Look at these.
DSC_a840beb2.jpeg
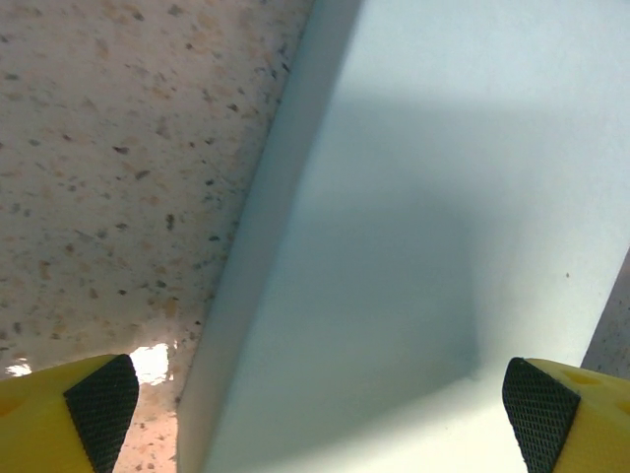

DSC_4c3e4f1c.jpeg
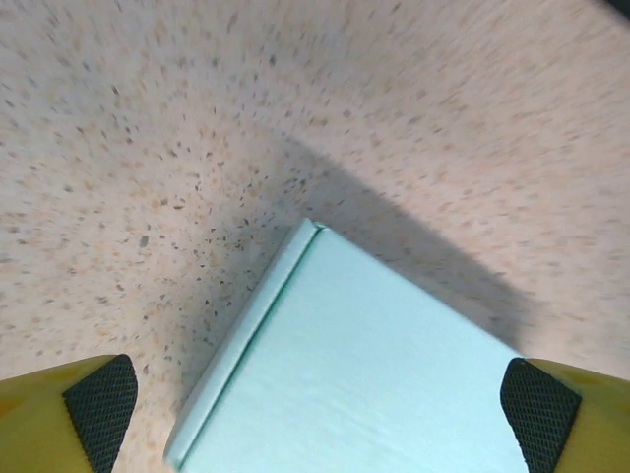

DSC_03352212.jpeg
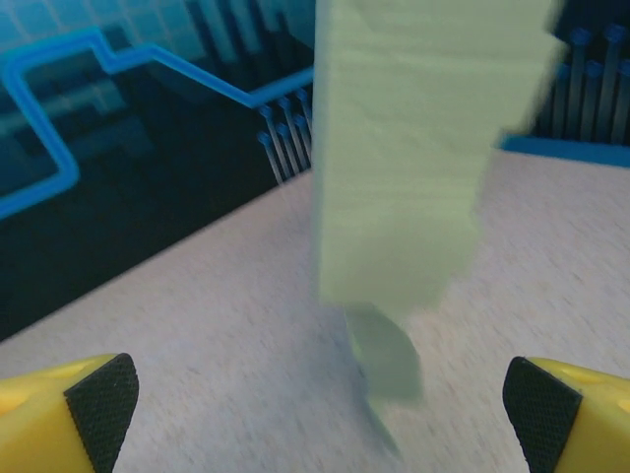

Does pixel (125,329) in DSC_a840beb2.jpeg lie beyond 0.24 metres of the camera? No
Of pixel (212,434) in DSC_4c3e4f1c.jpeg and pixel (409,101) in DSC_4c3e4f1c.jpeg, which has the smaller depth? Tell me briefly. Pixel (212,434) in DSC_4c3e4f1c.jpeg, I think.
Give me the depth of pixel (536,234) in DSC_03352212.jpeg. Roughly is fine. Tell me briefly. Approximately 0.38 metres.
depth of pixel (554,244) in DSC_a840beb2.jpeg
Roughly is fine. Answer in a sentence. It's 0.11 metres away.
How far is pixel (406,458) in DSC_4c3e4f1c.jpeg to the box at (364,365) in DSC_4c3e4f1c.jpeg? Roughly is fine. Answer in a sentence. They're about 0.04 metres apart.
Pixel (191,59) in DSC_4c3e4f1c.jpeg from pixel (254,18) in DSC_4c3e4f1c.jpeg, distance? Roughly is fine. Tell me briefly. Around 0.04 metres.
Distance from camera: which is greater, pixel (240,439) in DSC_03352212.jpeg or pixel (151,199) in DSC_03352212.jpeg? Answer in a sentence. My answer is pixel (151,199) in DSC_03352212.jpeg.
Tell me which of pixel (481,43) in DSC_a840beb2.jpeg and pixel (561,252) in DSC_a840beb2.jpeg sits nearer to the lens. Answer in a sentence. Pixel (481,43) in DSC_a840beb2.jpeg is nearer the lens.
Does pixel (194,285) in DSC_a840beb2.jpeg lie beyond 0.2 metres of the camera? No
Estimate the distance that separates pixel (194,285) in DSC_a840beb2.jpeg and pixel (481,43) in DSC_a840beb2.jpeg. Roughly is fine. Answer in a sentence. It comes to 0.10 metres.
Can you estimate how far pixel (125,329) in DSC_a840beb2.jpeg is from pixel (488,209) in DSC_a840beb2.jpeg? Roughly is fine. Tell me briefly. ~0.10 metres
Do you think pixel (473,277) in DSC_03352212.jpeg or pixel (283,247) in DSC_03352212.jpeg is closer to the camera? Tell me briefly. Going with pixel (473,277) in DSC_03352212.jpeg.
